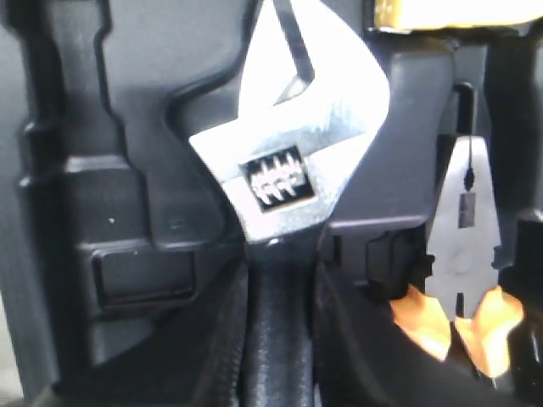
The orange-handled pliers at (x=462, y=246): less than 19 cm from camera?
Yes.

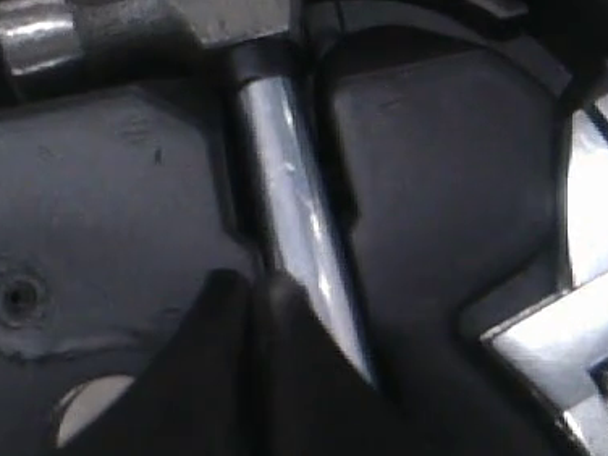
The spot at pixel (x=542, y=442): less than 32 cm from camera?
Yes.

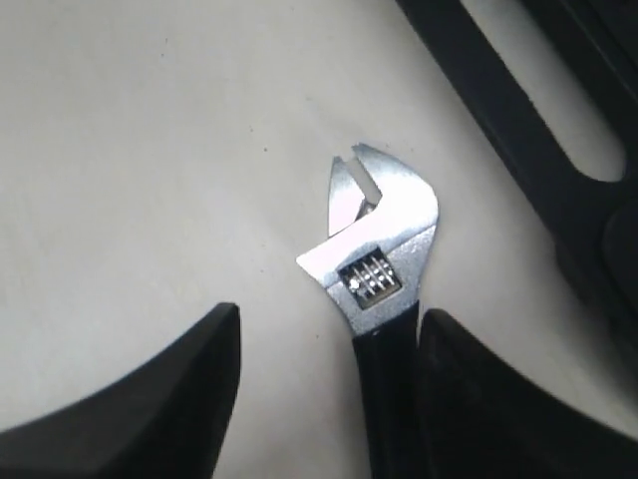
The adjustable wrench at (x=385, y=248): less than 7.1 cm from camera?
No.

